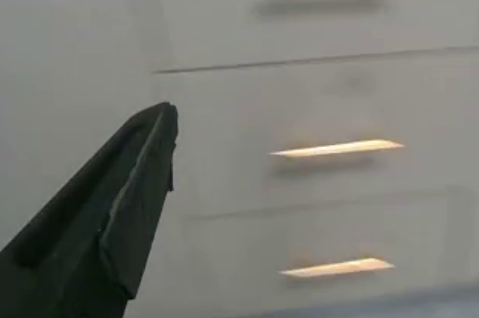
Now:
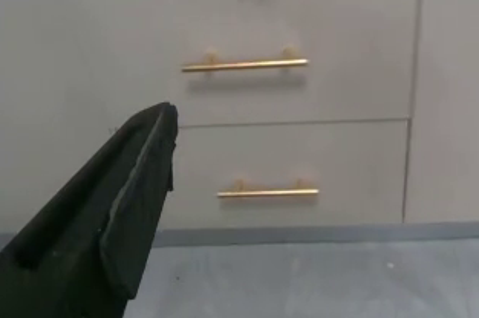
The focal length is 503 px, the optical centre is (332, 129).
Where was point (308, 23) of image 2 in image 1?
[387, 108]
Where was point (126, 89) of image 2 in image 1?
[214, 180]
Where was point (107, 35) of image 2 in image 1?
[208, 132]
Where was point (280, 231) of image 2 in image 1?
[336, 305]
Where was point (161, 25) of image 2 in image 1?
[260, 118]
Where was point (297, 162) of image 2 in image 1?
[361, 234]
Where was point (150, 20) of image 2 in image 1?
[250, 115]
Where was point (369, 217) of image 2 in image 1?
[417, 281]
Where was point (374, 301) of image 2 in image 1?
out of view
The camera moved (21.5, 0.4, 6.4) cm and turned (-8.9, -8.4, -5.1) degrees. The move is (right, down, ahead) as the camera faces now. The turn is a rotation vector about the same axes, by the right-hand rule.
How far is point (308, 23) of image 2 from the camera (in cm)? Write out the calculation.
Match in image 1: (387, 108)
Lens distortion: small
Corrected for the turn = (387, 108) rotated by (8.9, 8.4, 5.1) degrees = (471, 35)
Shift in x = 471 - 308 = 163 px
Pixels from centre = 471 - 332 = 139 px
Depth = (focal length * move right - pixels from centre * move ahead) / shift = (503 * 21.5 - 139 * 6.4) / 163 = (10814.5 - 889.6) / 163 = 9924.9 / 163 = 60.9 cm
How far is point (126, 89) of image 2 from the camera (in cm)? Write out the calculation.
Match in image 1: (214, 180)
Lens distortion: small
Corrected for the turn = (214, 180) rotated by (8.9, 8.4, 5.1) degrees = (289, 94)
Shift in x = 289 - 126 = 163 px
Pixels from centre = 289 - 332 = -43 px
Depth = (focal length * move right - pixels from centre * move ahead) / shift = (503 * 21.5 - (-43) * 6.4) / 163 = (10814.5 - (-275.2)) / 163 = 11089.7 / 163 = 68.0 cm
